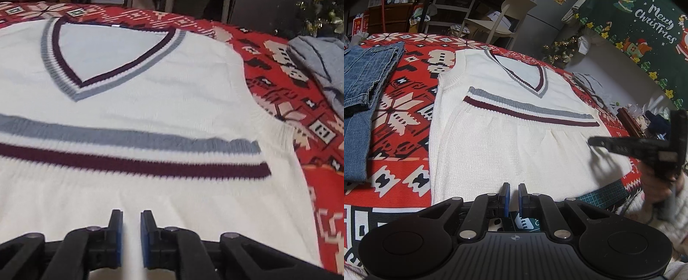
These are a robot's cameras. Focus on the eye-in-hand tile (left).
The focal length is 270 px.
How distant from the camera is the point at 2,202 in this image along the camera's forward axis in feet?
0.541

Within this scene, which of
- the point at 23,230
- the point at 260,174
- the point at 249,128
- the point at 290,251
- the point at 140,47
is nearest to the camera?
the point at 23,230

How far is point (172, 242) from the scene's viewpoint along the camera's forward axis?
96 millimetres

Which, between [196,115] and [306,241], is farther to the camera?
[196,115]

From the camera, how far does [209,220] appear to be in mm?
188

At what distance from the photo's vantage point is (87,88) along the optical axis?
269 millimetres

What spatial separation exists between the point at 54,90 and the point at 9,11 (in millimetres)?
309

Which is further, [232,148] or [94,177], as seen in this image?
[232,148]

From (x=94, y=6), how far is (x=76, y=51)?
19.5 centimetres

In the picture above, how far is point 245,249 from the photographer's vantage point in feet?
0.263

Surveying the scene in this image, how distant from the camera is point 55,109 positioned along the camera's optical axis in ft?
0.785

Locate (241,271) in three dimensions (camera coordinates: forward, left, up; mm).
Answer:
(65, -20, -34)

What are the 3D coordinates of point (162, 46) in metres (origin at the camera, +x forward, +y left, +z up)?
(0.352, 0.010, 0.124)

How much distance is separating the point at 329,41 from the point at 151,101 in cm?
38.4

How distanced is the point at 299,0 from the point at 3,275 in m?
1.830

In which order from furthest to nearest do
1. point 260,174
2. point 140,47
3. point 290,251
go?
point 140,47, point 260,174, point 290,251

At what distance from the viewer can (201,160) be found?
22.3cm

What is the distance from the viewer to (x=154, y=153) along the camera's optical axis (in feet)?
0.723

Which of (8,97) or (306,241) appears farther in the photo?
(8,97)

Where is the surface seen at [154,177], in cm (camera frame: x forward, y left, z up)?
(20.4, 1.3, -2.8)

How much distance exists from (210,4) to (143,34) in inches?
53.39

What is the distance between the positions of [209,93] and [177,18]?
9.24 inches

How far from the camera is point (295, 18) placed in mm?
1392
